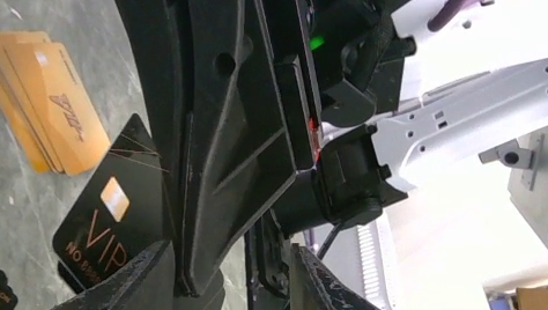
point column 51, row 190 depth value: 286mm
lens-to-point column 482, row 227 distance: 1847mm
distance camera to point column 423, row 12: 312mm
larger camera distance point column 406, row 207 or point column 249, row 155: Point column 406, row 207
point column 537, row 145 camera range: 887mm
